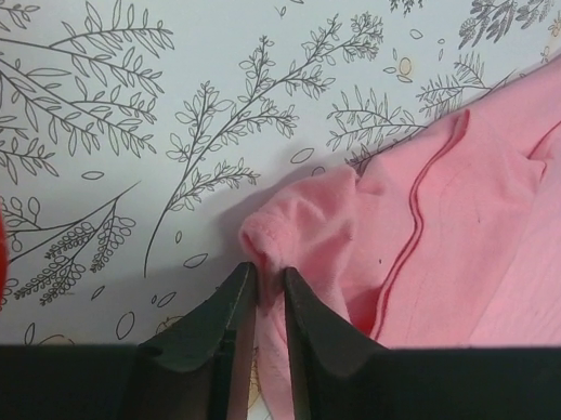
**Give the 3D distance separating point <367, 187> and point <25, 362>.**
approx 152 millimetres

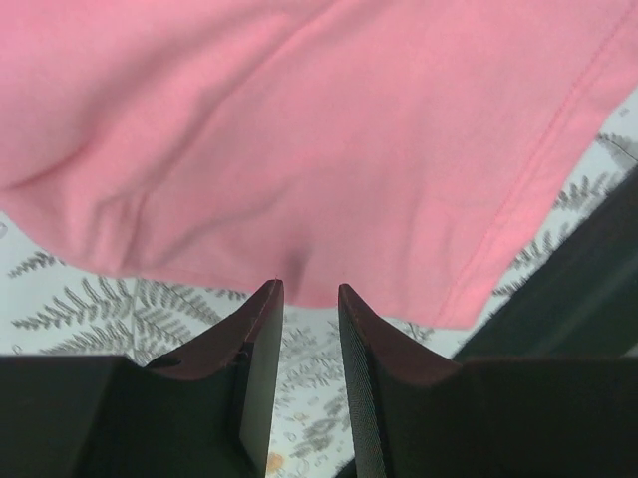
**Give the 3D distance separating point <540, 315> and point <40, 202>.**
approx 258 millimetres

